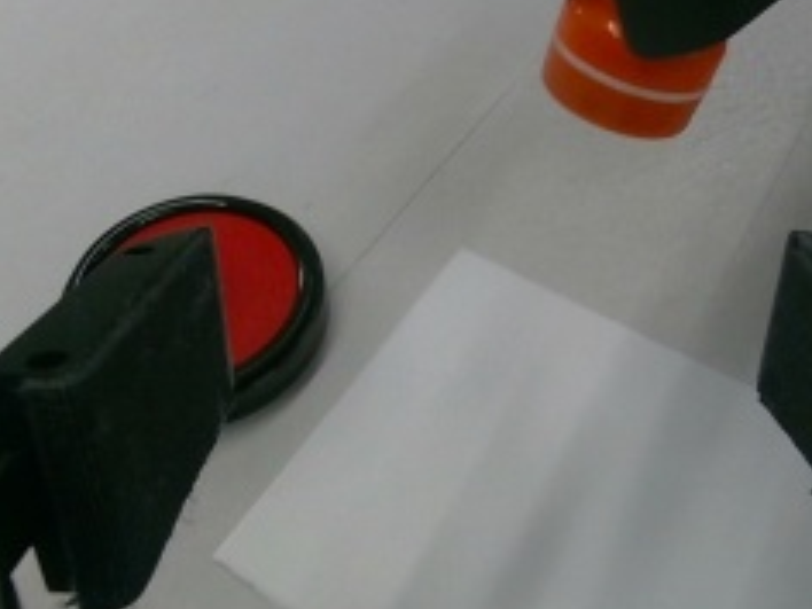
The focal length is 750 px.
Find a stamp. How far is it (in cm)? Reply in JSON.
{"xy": [631, 67], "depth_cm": 10.7}
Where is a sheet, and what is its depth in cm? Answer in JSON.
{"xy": [614, 514], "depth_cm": 17.2}
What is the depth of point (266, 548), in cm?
16.8
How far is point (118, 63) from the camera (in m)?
0.263
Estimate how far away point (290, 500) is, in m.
0.174
